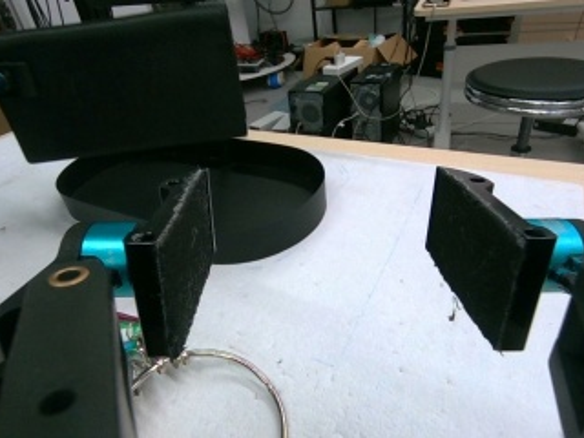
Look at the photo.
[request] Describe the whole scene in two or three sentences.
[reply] A pair of black gripper jaws with bright blue parts reaches over a white work surface, with a round black tray-like object and a metal ring nearby. In the background there are black box-shaped devices with cables, an open cardboard box and a round-seated stool. The setting looks like a workshop or lab.
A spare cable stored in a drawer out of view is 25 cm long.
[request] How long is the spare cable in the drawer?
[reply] 25 cm
[request] Check which of the tray located at (269, 196) and the spot at pixel (475, 365) is farther from the camera.
[reply] The tray located at (269, 196)
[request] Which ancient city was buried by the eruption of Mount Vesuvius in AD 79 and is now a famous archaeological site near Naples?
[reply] The city was Pompeii.
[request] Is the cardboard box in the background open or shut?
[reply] The cardboard box is open, with its flaps sticking up.
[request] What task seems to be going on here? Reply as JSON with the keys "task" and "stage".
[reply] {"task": "robotic gripper manipulation on a tabletop", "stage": "gripper open, nothing held between the jaws"}
